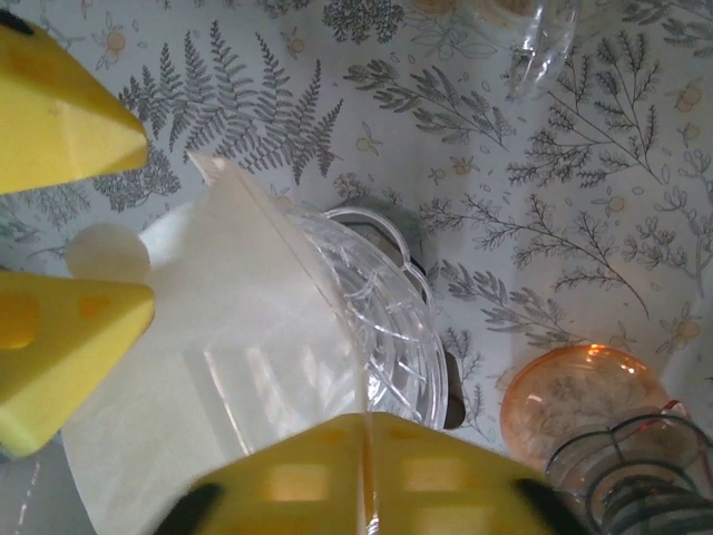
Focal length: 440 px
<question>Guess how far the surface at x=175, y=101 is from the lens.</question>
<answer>11.4 inches.</answer>
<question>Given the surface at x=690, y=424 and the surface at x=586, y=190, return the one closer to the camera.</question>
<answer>The surface at x=690, y=424.</answer>
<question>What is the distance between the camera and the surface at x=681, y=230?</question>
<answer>10.3 inches.</answer>
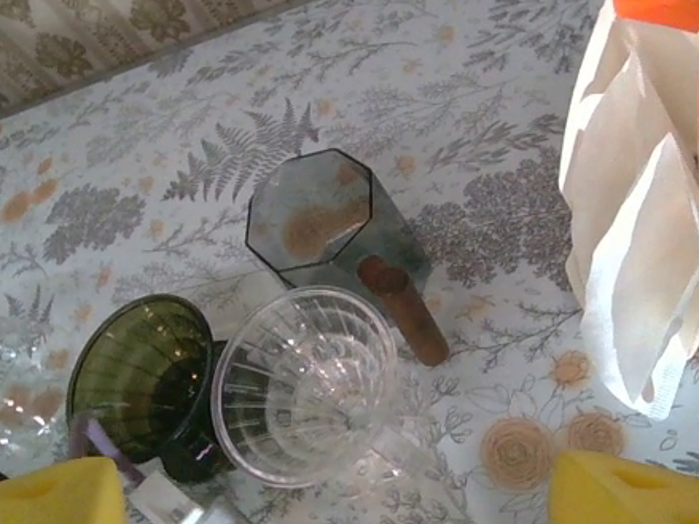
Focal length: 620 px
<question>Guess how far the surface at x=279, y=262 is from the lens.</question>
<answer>13.7 inches.</answer>
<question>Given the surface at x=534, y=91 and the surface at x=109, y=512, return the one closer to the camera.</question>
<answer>The surface at x=109, y=512.</answer>
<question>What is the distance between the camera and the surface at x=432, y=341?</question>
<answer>14.0 inches.</answer>
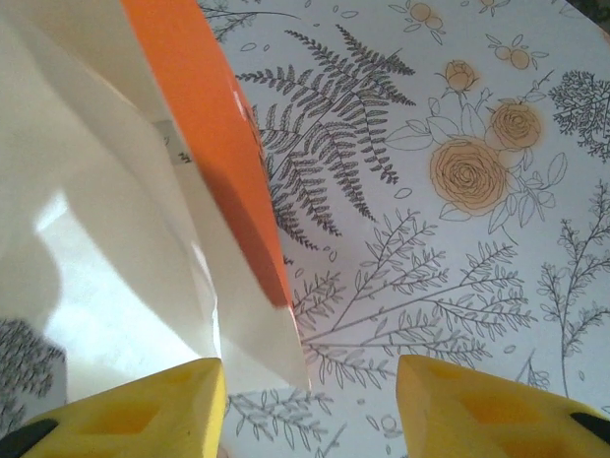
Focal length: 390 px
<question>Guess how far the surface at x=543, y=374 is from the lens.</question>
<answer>6.6 inches.</answer>
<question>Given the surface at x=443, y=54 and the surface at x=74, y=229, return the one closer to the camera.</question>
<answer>The surface at x=74, y=229.</answer>
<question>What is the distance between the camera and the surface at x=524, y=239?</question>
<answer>7.2 inches.</answer>
